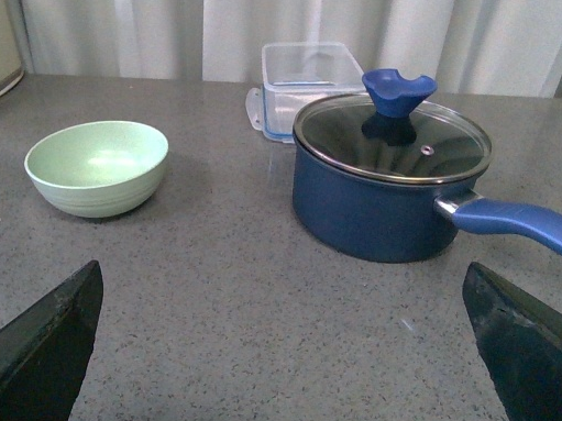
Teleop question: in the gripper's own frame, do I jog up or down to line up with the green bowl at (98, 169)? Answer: down
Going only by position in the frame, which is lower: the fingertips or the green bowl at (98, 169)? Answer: the fingertips
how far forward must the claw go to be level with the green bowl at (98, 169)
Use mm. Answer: approx. 344 millimetres
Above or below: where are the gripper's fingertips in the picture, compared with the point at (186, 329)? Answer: above
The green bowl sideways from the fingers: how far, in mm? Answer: left 165 millimetres
